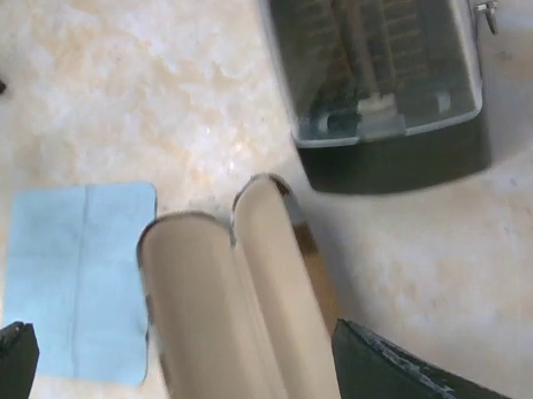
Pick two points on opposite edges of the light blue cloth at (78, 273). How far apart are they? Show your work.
Actual size ~ 13.9 cm
Opposite edges: (73, 378), (83, 186)
Apparent size = sqrt((83 - 73)**2 + (378 - 186)**2) = 192 px
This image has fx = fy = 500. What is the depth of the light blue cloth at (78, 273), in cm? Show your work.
Distance from the camera = focal length * actual size / apparent size = 500 * 13.9 / 192 = 36.2 cm
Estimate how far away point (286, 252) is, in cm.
28.8
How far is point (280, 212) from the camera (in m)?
0.27
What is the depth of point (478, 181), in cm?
25.3
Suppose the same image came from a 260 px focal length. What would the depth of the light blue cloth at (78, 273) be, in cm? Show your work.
Distance from the camera = focal length * actual size / apparent size = 260 * 13.9 / 192 = 18.8 cm
